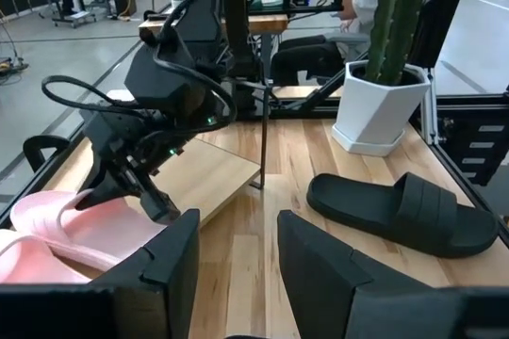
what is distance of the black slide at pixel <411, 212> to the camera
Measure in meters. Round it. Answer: Roughly 0.40 m from the viewpoint.
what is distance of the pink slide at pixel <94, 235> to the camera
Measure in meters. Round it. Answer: Roughly 0.41 m from the viewpoint.
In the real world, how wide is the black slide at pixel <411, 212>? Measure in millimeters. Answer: About 98 mm.
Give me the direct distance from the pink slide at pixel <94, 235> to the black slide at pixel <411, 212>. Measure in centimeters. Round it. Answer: That's roughly 42 cm.
